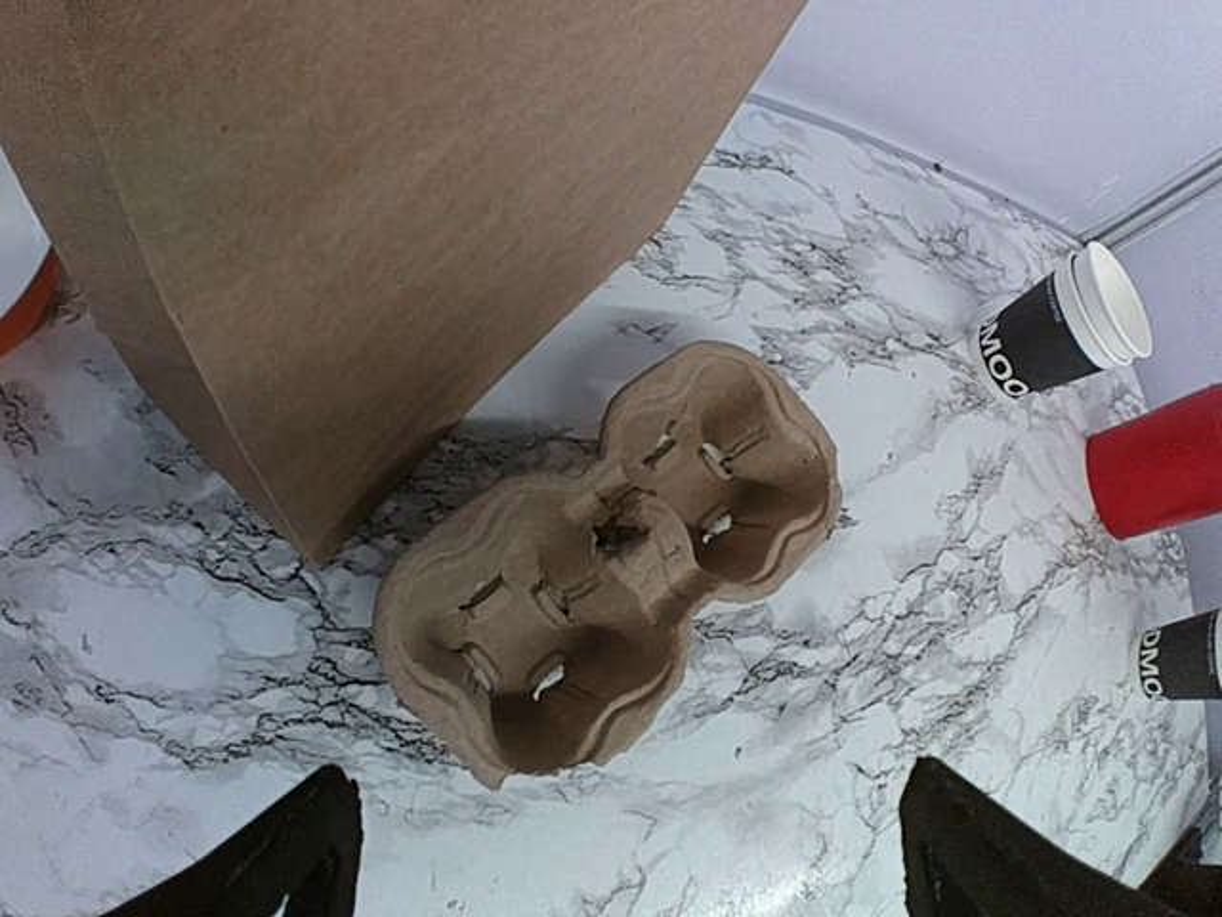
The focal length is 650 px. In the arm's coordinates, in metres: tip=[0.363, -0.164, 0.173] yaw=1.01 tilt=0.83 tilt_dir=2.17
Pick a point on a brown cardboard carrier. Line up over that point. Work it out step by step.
Brown cardboard carrier: pixel (531, 621)
Spot straight below the gripper: (483, 736)
Gap right in the image ~ 0.027 m
Gap up in the image ~ 0.044 m
Image right, in the arm's axes = (cos(yaw), sin(yaw)) = (cos(1.01), sin(1.01)) = (0.532, 0.847)
Image up, in the arm's axes = (-sin(yaw), cos(yaw)) = (-0.847, 0.532)
Move = gap right * image right + gap up * image up = 0.027 * (0.532, 0.847) + 0.044 * (-0.847, 0.532) = (-0.023, 0.046) m
New position = tip + move = (0.363, -0.164) + (-0.023, 0.046) = (0.340, -0.118) m
Distance to move = sqrt((-0.023)**2 + 0.046**2) = 0.051 m
Lined up to begin with (within 0.02 m)? 0.051 >= 0.02, so no
